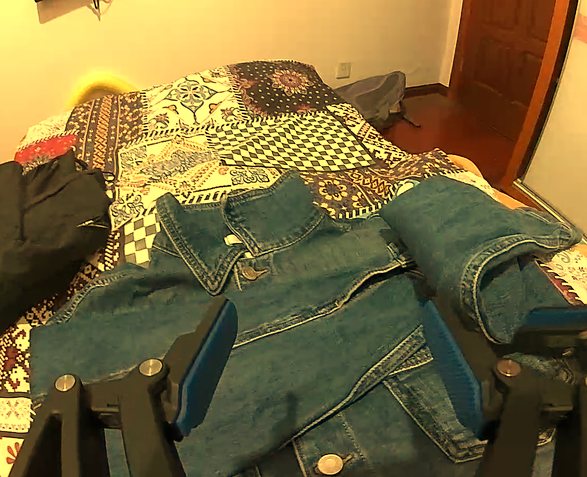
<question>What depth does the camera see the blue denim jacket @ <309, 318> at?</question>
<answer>268mm</answer>
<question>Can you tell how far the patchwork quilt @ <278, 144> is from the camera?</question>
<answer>517mm</answer>
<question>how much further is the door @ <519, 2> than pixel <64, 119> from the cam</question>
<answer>537mm</answer>
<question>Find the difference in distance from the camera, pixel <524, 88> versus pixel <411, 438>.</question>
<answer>1140mm</answer>
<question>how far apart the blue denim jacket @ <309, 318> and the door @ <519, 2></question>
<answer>1937mm</answer>
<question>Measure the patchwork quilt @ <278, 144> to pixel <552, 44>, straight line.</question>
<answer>982mm</answer>
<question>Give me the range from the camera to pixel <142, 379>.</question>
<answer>73mm</answer>
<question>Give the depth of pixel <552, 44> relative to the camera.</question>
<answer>643mm</answer>
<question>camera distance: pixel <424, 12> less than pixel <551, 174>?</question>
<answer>no</answer>
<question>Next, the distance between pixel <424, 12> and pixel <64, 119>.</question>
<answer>1914mm</answer>
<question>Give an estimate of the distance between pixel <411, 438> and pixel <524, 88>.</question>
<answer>1912mm</answer>
